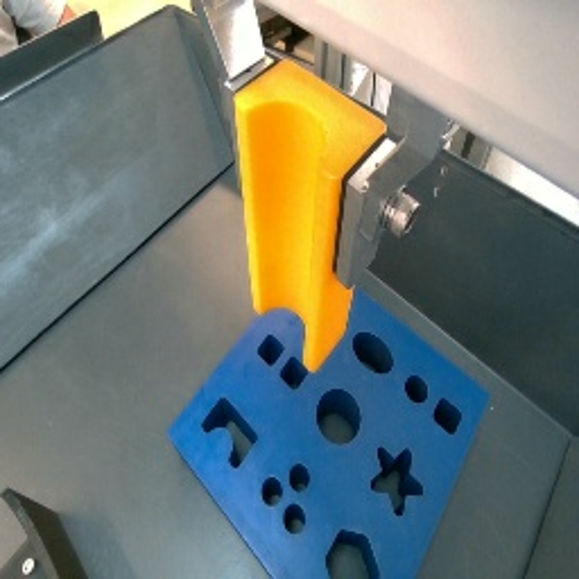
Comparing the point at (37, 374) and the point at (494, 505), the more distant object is the point at (37, 374).
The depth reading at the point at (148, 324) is 461 mm.
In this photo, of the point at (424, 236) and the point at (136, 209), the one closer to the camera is the point at (424, 236).
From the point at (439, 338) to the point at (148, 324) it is 371 mm.
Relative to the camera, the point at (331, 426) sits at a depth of 387 mm.
